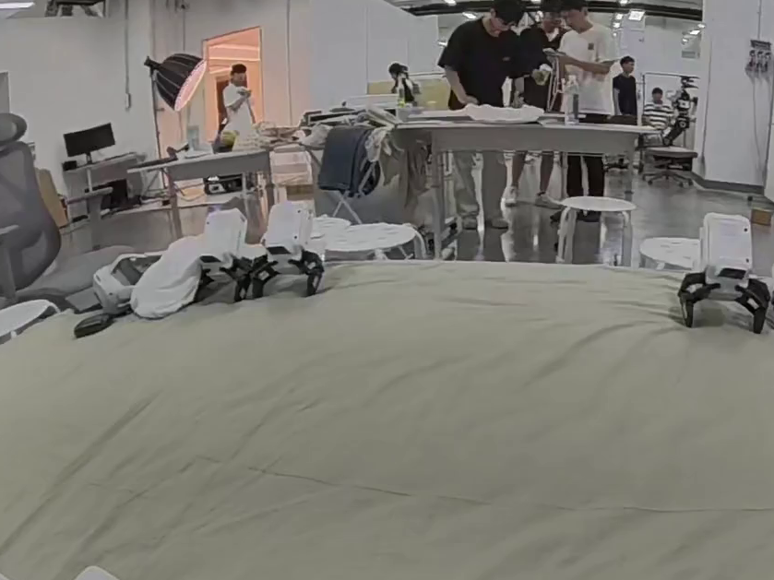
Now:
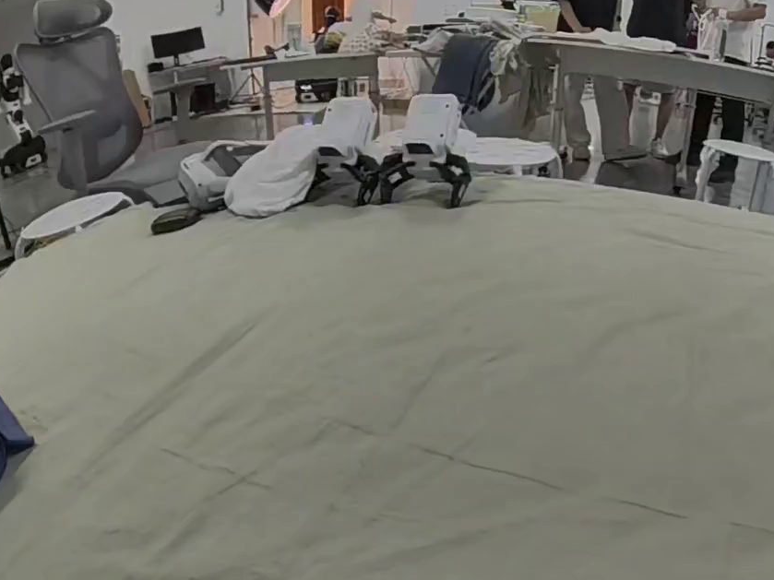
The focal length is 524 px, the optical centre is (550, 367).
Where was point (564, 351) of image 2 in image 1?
[356, 398]
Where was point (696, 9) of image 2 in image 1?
[560, 74]
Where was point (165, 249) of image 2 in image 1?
[87, 349]
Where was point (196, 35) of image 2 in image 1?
[106, 132]
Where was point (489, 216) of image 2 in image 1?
[336, 299]
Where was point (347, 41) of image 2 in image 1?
[240, 140]
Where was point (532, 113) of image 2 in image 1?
[413, 192]
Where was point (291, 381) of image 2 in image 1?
[172, 435]
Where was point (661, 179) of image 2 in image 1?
[542, 235]
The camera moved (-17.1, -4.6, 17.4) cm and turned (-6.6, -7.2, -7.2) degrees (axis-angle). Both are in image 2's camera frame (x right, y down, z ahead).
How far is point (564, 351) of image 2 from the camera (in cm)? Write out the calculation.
In image 1: (356, 398)
Lens distortion: too large to triangulate
Depth by eye: about 47.3 cm
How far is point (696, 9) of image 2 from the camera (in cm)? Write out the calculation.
In image 1: (560, 74)
Lens distortion: too large to triangulate
Depth by eye: about 277.0 cm
